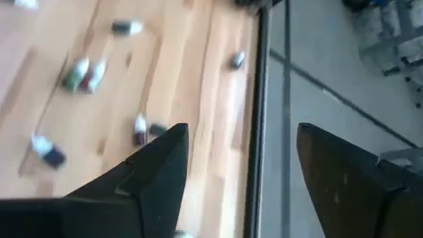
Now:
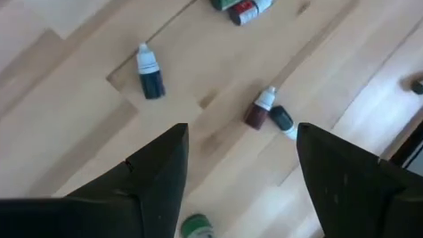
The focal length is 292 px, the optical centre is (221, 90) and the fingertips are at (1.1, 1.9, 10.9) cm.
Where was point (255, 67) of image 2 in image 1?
[120, 110]
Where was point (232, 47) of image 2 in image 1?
[97, 106]
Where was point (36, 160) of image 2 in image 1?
out of view
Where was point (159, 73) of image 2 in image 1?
[55, 147]
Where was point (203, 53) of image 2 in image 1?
[79, 120]
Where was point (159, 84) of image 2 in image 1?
[60, 154]
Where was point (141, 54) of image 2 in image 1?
[36, 142]
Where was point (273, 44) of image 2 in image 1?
[123, 90]
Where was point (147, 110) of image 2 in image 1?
[61, 179]
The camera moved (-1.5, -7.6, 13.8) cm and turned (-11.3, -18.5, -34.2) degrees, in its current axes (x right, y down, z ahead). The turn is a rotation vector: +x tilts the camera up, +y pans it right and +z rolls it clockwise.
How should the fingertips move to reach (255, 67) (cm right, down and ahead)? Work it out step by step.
In image 1: (120, 110)
Lens distortion: small
Without the rotation = (120, 110) rotated by (11.3, 18.5, 34.2) degrees = (235, 24)
Parallax in y = 24 - 67 = -43 px
Pixels from centre = 24 - 90 = -66 px
Depth = (focal length * move down - pixels from centre * move ahead) / parallax = (292 * (-7.6) - (-66) * 13.8) / (-43) = (-2219.2 - (-910.8)) / (-43) = -1308.4 / (-43) = 30.4 cm
Right of the camera = (x - centre x) * depth / focal length = (255 - 221) * 30.4 / 292 = 3.5 cm
Down from the camera = (y - centre y) * depth / focal length = (67 - 90) * 30.4 / 292 = -2.4 cm
From the fingertips = (right, down, depth) - fingertips = (3.5, -2.4, 30.4) - (1.1, 1.9, 10.9) = (2.4, -4.3, 19.5) cm
Between the fingers? no
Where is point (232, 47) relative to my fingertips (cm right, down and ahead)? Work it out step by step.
In image 1: (97, 106)
Lens distortion: small
Without the rotation = (97, 106) rotated by (11.3, 18.5, 34.2) degrees = (219, 9)
Parallax in y = 9 - 47 = -38 px
Pixels from centre = 9 - 90 = -81 px
Depth = (focal length * move down - pixels from centre * move ahead) / parallax = (292 * (-7.6) - (-81) * 13.8) / (-38) = (-2219.2 - (-1117.8)) / (-38) = -1101.4 / (-38) = 29.0 cm
Right of the camera = (x - centre x) * depth / focal length = (232 - 221) * 29.0 / 292 = 1.1 cm
Down from the camera = (y - centre y) * depth / focal length = (47 - 90) * 29.0 / 292 = -4.3 cm
From the fingertips = (right, down, depth) - fingertips = (1.1, -4.3, 29.0) - (1.1, 1.9, 10.9) = (0.0, -6.2, 18.1) cm
Between the fingers? no
